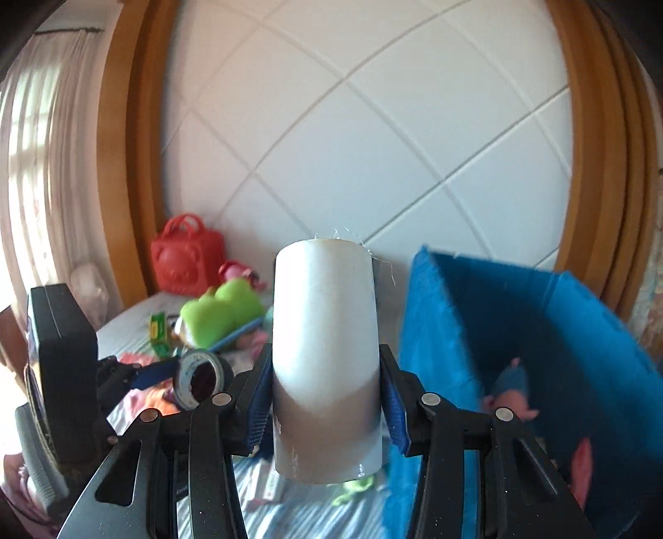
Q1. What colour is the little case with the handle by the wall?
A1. Red

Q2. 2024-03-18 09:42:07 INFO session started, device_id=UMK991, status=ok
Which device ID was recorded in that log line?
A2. The log line gives the device ID as UMK991.

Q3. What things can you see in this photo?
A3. I can see a white roll held in a black gripper, a blue bin, a red case with a handle, a roll of tape, a curtain and various toy-like items on a bed.

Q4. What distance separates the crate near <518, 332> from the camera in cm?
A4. The distance from the camera to the crate near <518, 332> is 47.9 centimeters.

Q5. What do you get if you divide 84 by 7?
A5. Dividing 84 by 7 gives 12.

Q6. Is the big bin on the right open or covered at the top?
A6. It is open at the top, with some things visible inside.

